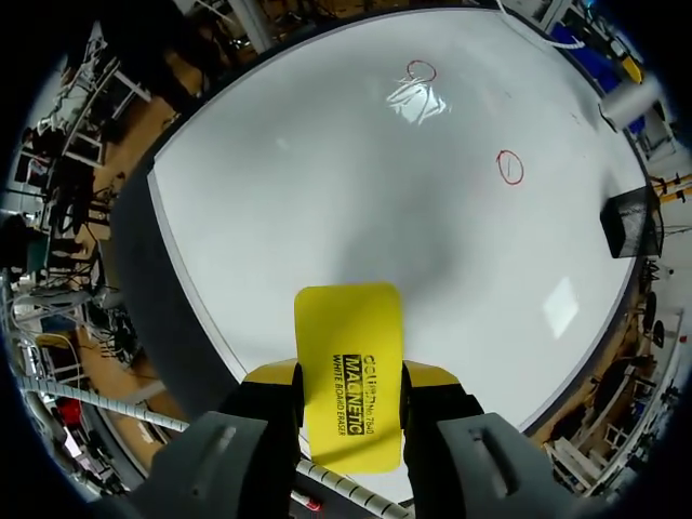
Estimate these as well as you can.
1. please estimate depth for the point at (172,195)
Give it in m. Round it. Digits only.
0.21
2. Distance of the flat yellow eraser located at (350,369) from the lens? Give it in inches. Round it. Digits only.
3
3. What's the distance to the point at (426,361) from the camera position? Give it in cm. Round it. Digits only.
18
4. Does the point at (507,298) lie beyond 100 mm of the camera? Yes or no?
Yes.
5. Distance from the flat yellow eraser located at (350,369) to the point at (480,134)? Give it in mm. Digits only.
240
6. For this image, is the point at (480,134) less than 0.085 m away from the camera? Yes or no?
No.
